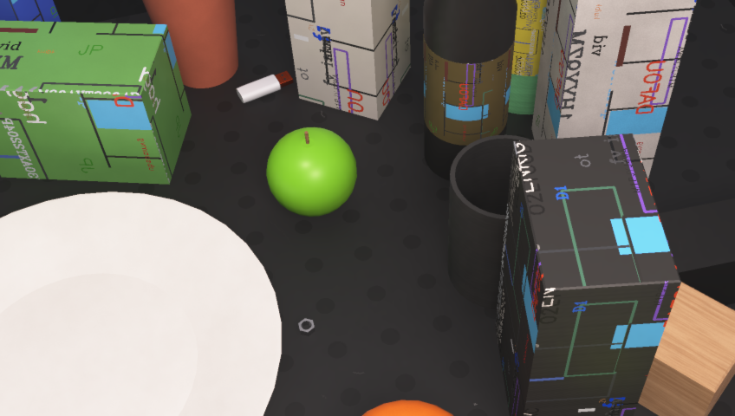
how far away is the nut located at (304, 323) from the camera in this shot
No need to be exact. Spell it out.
sixty-one centimetres

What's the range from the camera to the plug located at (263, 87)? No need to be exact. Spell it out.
seventy-five centimetres

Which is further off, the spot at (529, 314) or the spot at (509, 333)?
the spot at (509, 333)

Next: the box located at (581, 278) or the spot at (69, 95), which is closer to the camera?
the box located at (581, 278)

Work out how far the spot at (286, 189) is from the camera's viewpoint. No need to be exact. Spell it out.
sixty-three centimetres

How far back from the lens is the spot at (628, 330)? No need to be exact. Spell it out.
forty-four centimetres

